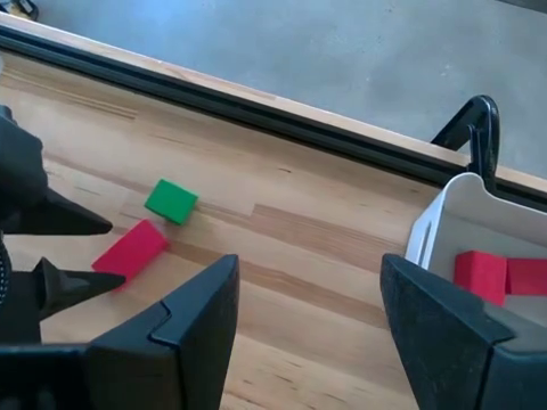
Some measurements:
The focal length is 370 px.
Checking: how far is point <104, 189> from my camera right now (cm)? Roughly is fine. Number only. 36
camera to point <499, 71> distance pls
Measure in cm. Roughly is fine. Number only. 144
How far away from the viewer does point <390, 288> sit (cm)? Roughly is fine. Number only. 10
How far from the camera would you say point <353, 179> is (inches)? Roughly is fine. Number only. 14
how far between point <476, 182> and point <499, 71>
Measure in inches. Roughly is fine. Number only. 58
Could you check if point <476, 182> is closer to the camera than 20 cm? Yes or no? no
